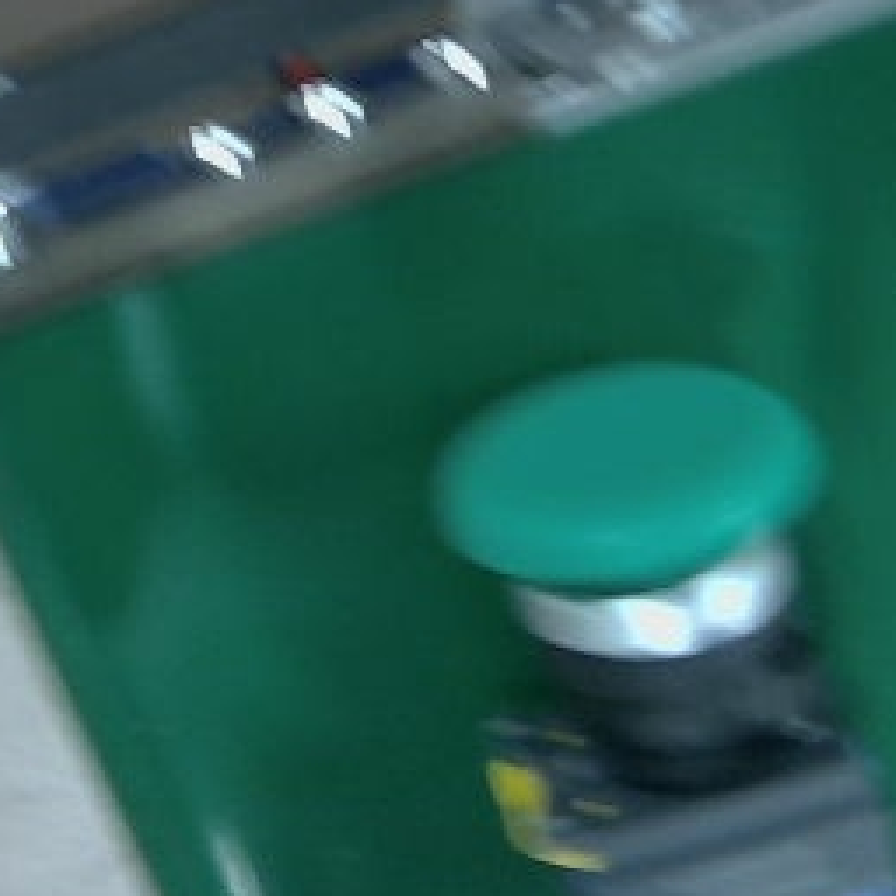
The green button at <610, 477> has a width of 0.025 m.
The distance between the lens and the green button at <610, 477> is 0.184 m.
